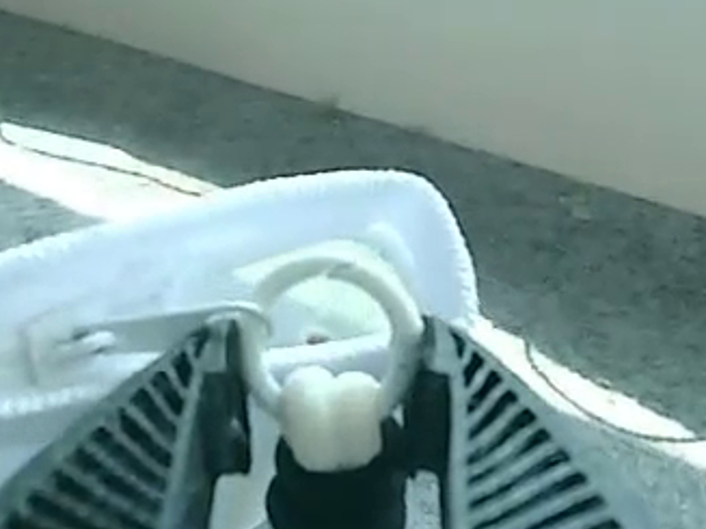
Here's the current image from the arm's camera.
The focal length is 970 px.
So how far away from us is the surface at <527, 11> in this picture in inches?
=> 19.4 inches
Let me know the depth of the surface at <538, 422>. I need it in inches.
=> 4.1 inches
From this vantage point, how far off is the surface at <661, 169> in inches?
=> 19.9 inches
the depth at the surface at <307, 150> in inches?
=> 21.0 inches
